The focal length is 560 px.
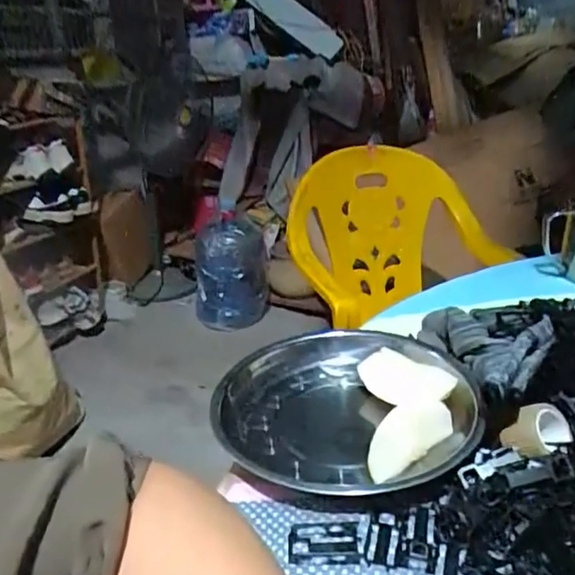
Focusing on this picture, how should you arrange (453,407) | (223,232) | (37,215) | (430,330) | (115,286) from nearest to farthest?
(453,407) < (430,330) < (37,215) < (223,232) < (115,286)

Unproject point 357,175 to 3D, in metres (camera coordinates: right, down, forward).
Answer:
(0.190, -0.302, 1.514)

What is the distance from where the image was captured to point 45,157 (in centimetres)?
221.6

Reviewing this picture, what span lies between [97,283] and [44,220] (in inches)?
17.92

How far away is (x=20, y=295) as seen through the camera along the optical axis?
160.5 centimetres

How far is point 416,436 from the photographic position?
1.230ft

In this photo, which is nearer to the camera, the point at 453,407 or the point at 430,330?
the point at 453,407

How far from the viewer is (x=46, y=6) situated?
2.15 meters

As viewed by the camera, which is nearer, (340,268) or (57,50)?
(340,268)

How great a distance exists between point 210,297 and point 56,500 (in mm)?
2311

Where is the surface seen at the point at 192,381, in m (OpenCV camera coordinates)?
(-0.349, 0.346, 2.060)

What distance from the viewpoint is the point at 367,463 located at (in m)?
0.37

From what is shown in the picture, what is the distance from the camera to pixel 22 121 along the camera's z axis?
201.9cm

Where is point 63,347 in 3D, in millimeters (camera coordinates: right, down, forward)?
(-862, 230, 2164)

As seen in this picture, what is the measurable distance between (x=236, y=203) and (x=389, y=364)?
243.7cm

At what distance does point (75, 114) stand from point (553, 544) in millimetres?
2456

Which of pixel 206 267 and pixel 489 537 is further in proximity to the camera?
pixel 206 267

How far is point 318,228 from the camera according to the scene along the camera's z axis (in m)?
1.65

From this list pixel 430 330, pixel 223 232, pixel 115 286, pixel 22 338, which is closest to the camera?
pixel 430 330

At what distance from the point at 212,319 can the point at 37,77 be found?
1261 mm

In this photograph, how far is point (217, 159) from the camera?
2.86 metres

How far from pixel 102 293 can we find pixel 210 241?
1.875ft

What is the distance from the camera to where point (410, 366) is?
421mm
